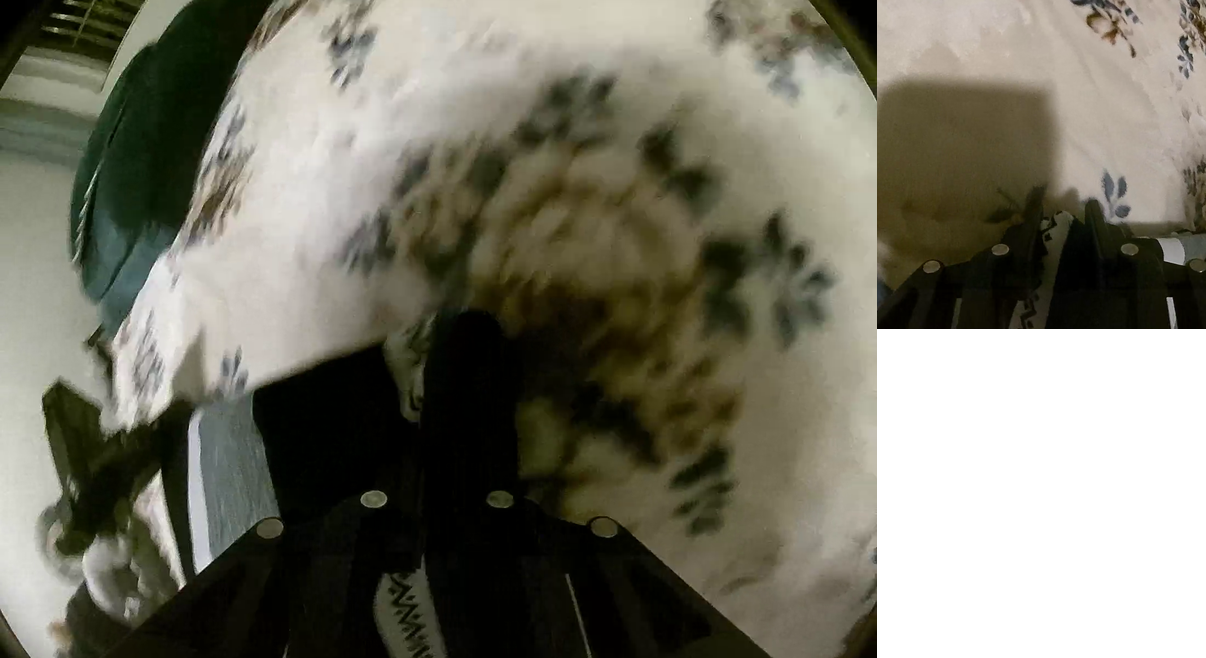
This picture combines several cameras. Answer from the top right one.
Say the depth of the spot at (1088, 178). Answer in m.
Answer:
Depth: 0.150 m.
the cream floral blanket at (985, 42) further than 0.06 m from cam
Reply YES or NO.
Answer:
YES.
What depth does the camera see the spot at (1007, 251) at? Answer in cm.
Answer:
8.3 cm from the camera.
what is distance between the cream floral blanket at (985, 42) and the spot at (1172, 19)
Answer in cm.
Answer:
I get 33.1 cm.
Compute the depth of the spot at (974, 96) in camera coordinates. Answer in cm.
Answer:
About 11.7 cm from the camera.
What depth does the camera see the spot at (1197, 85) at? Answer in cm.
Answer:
About 28.0 cm from the camera.
